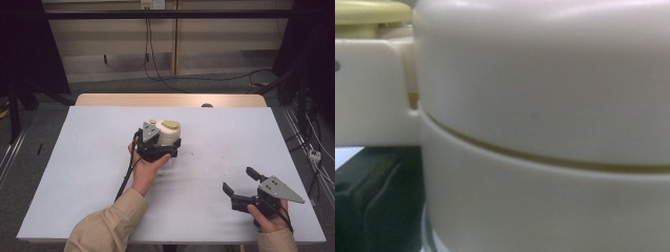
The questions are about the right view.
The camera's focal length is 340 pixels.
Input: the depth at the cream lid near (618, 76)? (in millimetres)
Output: 38
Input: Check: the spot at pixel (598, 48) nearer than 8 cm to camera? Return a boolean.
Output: true
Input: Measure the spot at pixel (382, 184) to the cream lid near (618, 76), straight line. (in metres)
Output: 0.049
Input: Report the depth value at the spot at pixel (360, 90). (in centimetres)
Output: 6.9
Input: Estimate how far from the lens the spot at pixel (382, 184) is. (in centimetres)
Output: 6.7
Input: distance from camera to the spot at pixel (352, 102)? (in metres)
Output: 0.071
